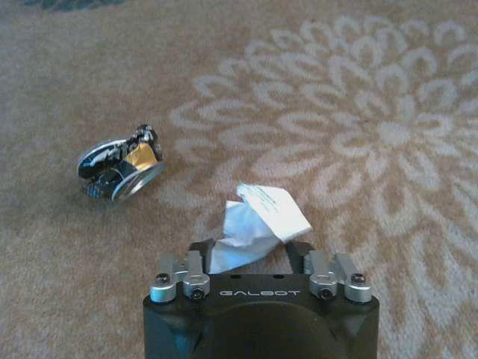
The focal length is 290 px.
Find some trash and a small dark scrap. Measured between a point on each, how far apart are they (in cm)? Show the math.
Trash: pixel (258, 220), depth ≈ 20.7 cm
Small dark scrap: pixel (120, 165), depth ≈ 22.1 cm
Offset in the image plane ≈ 11.0 cm
Depth offset = 22.1 − 20.7 = 1.4 cm
Total distance = √(offset in the image plane² + depth offset²) = √(11.0² + 1.4²) = 11.1 cm
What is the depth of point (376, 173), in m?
0.261
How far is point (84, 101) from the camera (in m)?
0.345
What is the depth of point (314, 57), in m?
0.360
